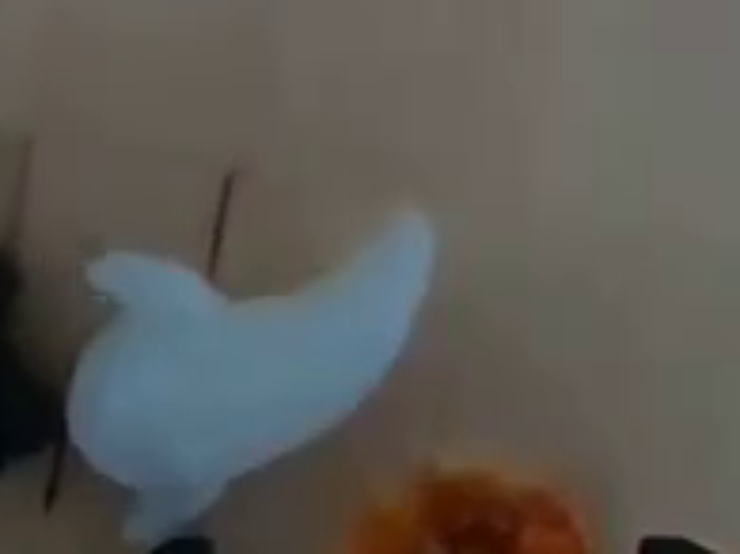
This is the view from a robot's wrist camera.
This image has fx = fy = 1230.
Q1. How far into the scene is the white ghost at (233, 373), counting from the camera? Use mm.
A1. 100

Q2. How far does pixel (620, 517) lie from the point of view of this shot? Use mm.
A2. 112

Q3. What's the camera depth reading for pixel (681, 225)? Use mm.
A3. 110

